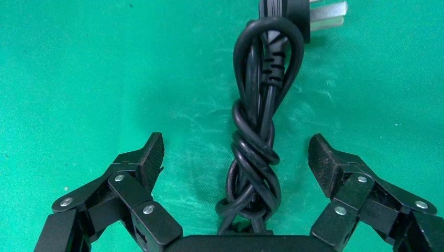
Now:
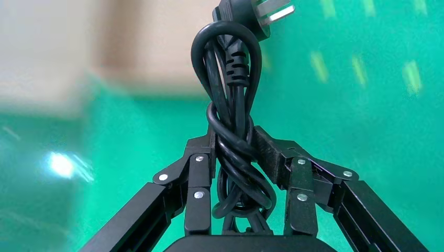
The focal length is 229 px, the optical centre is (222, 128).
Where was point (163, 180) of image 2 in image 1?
on the gripper
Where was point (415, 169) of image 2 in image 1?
[371, 21]
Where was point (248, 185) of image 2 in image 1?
moved
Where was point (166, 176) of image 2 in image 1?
on the gripper
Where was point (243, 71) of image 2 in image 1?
moved
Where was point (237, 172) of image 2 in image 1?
moved
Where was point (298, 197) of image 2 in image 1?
on the gripper
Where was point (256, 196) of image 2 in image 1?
moved
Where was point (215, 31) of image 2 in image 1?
moved
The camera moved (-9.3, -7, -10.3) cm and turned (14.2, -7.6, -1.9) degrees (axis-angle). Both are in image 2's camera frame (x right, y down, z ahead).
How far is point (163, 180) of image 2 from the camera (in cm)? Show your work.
Match in image 1: it moves with the camera, so can't triangulate
Estimated depth ≈ 10.7 cm
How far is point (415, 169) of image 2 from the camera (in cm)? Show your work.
Match in image 1: (371, 21)
Lens distortion: small
Corrected for the turn = (371, 21) rotated by (-14.2, 7.6, 1.9) degrees = (406, 83)
Disparity in y = 83 - 169 = -86 px
Pixels from centre = 83 - 128 = -45 px
Depth = (focal length * move down - pixels from centre * move ahead) / disparity = (229 * (-7) - (-45) * (-10.3)) / (-86) = (-1603 - 463.5) / (-86) = -2066.5 / (-86) = 24.0 cm
